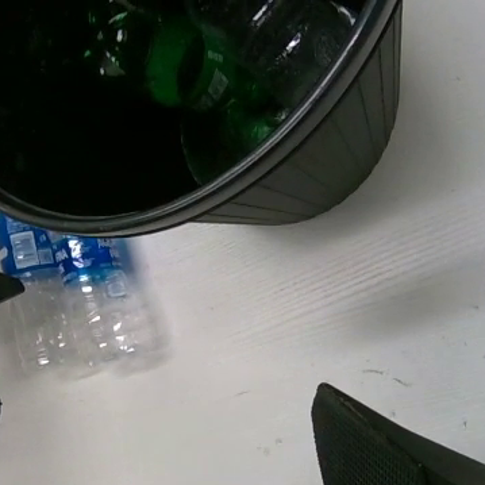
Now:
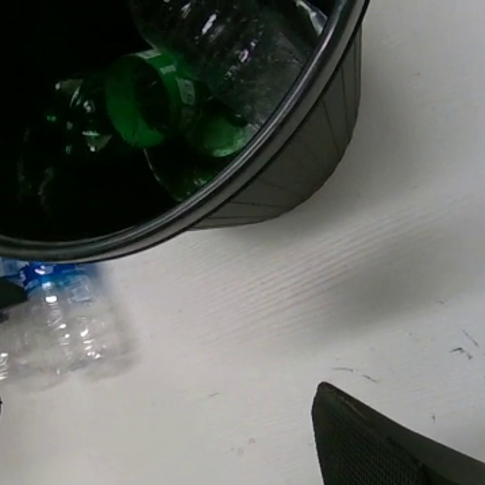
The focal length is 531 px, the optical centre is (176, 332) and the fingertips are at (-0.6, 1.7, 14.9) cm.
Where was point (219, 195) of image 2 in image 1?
[246, 177]
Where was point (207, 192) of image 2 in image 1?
[233, 174]
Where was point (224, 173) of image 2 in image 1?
[253, 155]
